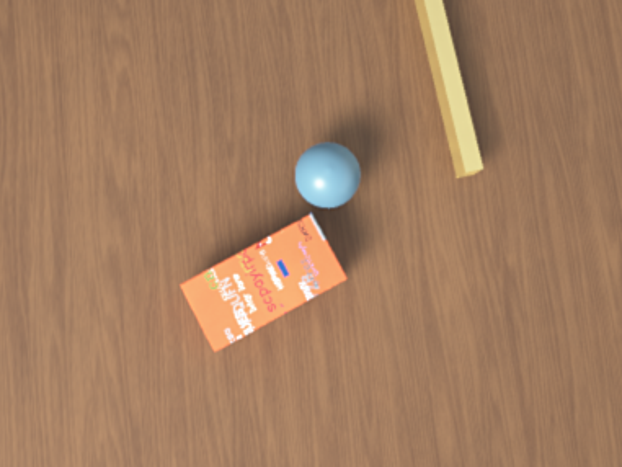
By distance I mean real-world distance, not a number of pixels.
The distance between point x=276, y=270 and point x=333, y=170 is 7 centimeters.
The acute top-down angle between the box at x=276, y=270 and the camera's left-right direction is 29°.
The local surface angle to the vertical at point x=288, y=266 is 90°.
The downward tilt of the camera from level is 85°.
